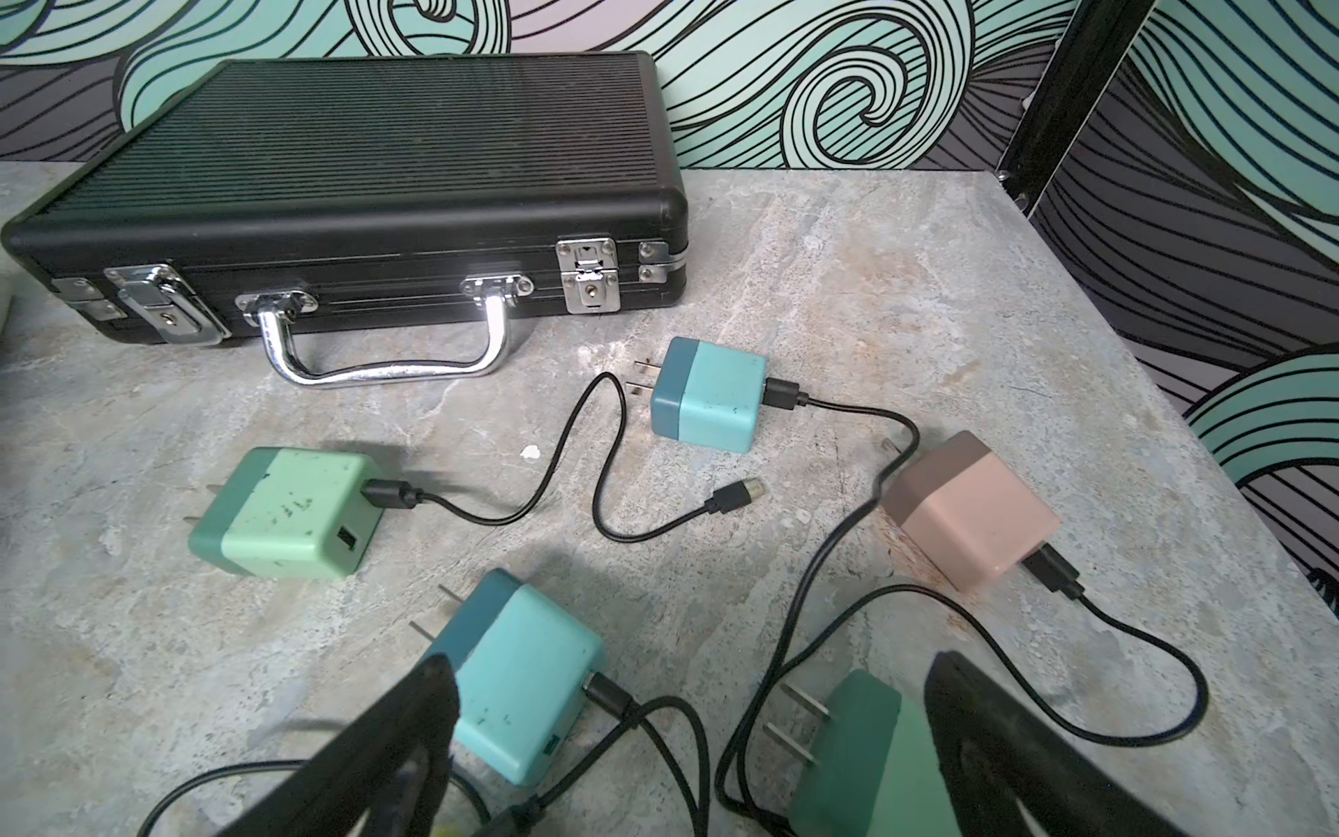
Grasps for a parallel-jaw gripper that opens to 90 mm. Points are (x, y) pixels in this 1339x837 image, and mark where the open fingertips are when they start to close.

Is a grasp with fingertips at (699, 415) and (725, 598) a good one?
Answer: No

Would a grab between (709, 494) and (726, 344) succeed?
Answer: Yes

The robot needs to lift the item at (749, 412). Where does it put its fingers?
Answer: [[639, 391], [780, 424]]

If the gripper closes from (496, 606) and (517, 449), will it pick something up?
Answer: No

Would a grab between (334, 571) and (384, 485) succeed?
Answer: No

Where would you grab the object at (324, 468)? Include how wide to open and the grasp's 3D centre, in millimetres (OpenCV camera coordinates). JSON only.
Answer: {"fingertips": [[251, 633], [356, 439]], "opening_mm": 77, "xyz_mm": [-146, 40, 185]}

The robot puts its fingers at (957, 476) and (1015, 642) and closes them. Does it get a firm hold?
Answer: No

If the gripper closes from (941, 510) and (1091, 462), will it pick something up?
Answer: No

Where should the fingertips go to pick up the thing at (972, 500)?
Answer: [[889, 450], [1036, 617]]

